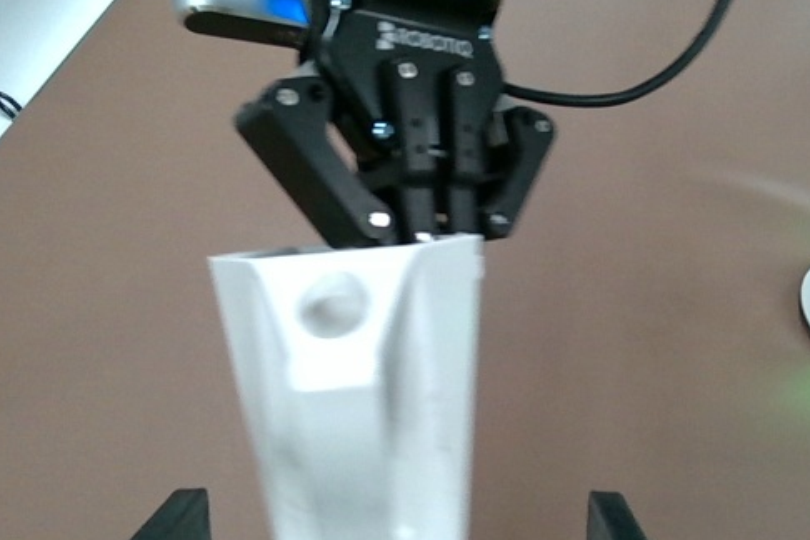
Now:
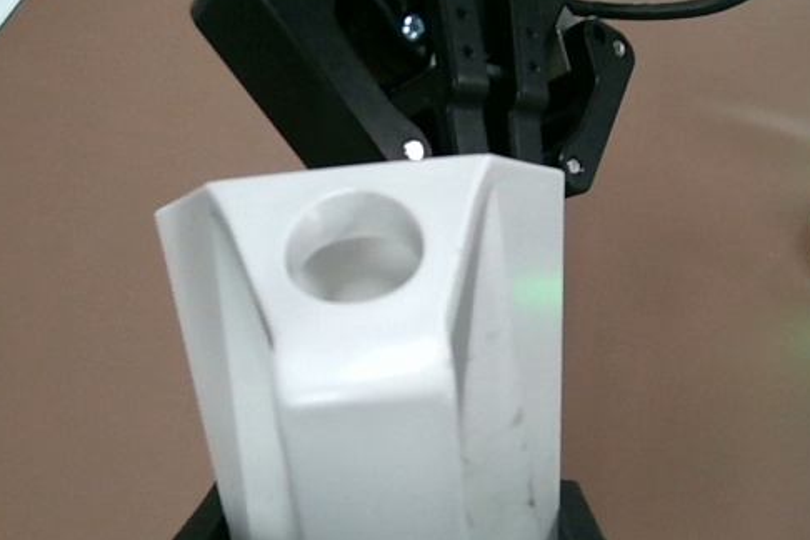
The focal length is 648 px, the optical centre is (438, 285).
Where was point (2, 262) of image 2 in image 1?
[38, 295]
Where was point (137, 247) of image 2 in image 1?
[161, 286]
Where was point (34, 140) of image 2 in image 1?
[73, 183]
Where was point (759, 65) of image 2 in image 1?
[750, 131]
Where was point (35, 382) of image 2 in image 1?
[62, 408]
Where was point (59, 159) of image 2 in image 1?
[94, 201]
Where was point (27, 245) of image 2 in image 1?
[61, 281]
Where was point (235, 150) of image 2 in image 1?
[256, 198]
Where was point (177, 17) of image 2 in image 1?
[208, 73]
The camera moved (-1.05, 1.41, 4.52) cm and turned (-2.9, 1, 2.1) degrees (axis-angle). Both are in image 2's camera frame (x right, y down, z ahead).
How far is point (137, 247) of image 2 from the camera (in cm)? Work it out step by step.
In image 1: (161, 286)
Lens distortion: small
With the camera's turn undone = (161, 286) rotated by (2.9, -1, -2.1) degrees = (147, 264)
Parallax in y = 264 - 247 = 17 px
Pixels from centre = 264 - 285 = -21 px
Depth = (focal length * move down - pixels from centre * move ahead) / parallax = (648 * 1.41 - (-21) * 4.52) / 17 = (913.68 - (-94.92)) / 17 = 1008.6 / 17 = 59.3 cm
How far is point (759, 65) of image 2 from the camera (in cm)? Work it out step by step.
In image 1: (750, 131)
Lens distortion: small
With the camera's turn undone = (750, 131) rotated by (2.9, -1, -2.1) degrees = (734, 86)
Parallax in x = 734 - 759 = -25 px
Pixels from centre = 734 - 438 = 296 px
Depth = (focal length * move right - pixels from centre * move ahead) / parallax = (648 * (-1.05) - 296 * 4.52) / (-25) = (-680.4 - 1337.92) / (-25) = -2018.32 / (-25) = 80.7 cm
